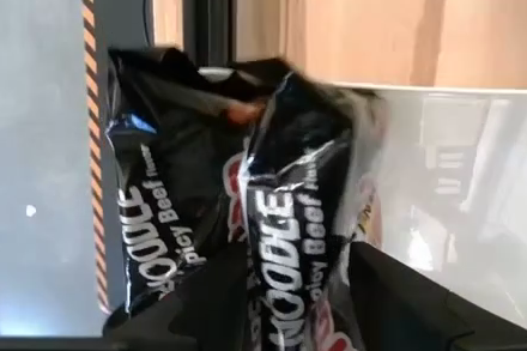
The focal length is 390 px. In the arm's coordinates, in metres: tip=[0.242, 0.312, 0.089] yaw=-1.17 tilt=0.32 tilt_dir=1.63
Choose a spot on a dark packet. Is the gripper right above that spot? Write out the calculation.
Dark packet: at (295, 250)
Where the gripper would land: (304, 261)
Offset right in the image: about 0.002 m
Offset up in the image: about 0.012 m
Image right, in the arm's axes = (cos(yaw), sin(yaw)) = (cos(-1.17), sin(-1.17)) = (0.390, -0.921)
Image up, in the arm's axes = (-sin(yaw), cos(yaw)) = (0.921, 0.390)
Move = offset right * image right + offset up * image up = 0.002 * (0.390, -0.921) + 0.012 * (0.921, 0.390) = (0.012, 0.003) m
New position = tip + move = (0.242, 0.312) + (0.012, 0.003) = (0.254, 0.315) m
Length of the move = sqrt(0.012^2 + 0.003^2) = 0.012 m
Lined up (within 0.02 m)? 0.012 < 0.02, so yes
